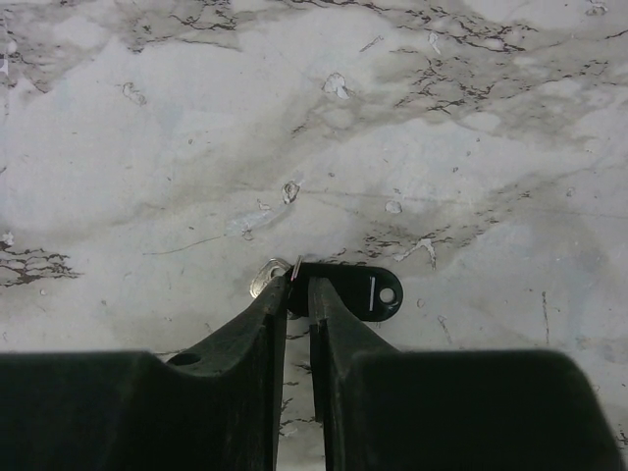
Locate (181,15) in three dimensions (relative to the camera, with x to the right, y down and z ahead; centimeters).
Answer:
(-5.5, -9.1, 15.7)

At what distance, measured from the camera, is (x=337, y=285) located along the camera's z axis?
15.4 centimetres

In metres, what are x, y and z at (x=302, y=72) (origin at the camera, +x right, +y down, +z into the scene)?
(-0.005, -0.066, 0.153)

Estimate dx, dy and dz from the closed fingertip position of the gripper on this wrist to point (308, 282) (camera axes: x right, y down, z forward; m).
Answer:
(0.004, 0.000, 0.007)

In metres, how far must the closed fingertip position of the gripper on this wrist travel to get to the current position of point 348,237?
0.03

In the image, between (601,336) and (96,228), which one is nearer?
(601,336)

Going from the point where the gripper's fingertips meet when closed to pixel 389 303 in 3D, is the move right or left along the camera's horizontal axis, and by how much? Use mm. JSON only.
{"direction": "right", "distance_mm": 36}

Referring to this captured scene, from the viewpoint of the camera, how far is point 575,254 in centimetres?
14.5

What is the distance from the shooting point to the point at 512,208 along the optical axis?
14.7 cm

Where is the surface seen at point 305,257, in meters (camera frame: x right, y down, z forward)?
(-0.004, 0.008, 0.157)

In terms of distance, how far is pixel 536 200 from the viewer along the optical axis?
0.15 meters

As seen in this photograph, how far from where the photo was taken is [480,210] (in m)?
0.15

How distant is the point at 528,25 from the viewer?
142 millimetres

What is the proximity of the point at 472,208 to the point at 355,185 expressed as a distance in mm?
46

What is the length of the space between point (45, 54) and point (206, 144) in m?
0.08

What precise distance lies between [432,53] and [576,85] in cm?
5.4

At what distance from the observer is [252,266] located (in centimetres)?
16.0

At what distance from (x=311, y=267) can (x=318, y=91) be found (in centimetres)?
7.0

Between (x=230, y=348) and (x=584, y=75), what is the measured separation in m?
0.16

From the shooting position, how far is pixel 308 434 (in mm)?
162

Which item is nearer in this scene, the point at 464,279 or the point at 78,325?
the point at 464,279

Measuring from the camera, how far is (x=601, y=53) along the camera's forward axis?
0.459 feet

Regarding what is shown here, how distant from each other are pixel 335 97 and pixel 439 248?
72 millimetres

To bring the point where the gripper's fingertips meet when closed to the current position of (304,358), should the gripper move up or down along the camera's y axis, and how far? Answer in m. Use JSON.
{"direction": "down", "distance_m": 0.032}
